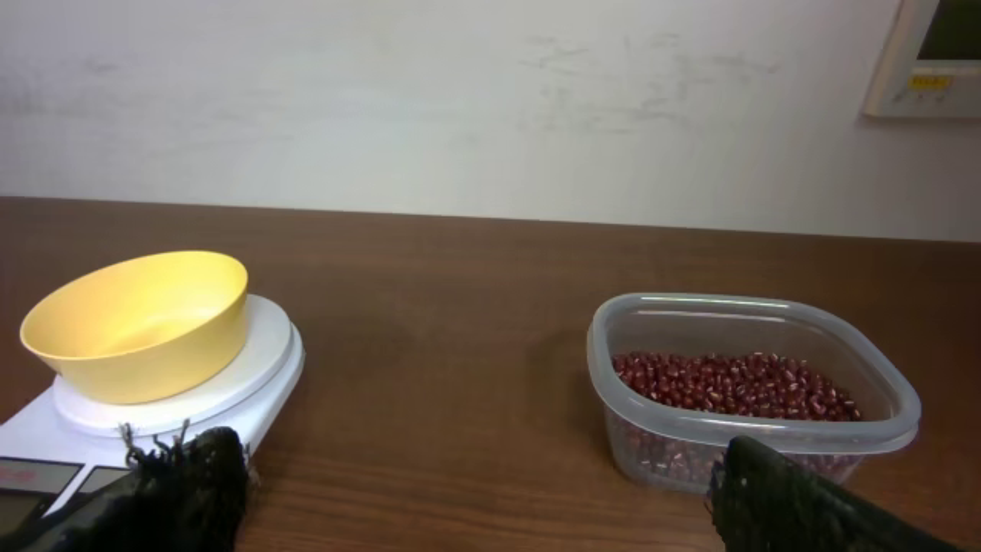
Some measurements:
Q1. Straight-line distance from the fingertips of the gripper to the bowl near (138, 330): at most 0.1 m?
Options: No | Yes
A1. No

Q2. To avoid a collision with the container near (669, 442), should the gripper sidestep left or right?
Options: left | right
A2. left

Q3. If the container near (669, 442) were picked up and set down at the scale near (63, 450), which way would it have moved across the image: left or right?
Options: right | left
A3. left

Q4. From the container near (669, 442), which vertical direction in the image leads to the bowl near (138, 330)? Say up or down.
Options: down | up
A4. up

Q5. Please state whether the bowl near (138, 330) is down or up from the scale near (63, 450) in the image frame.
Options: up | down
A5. up

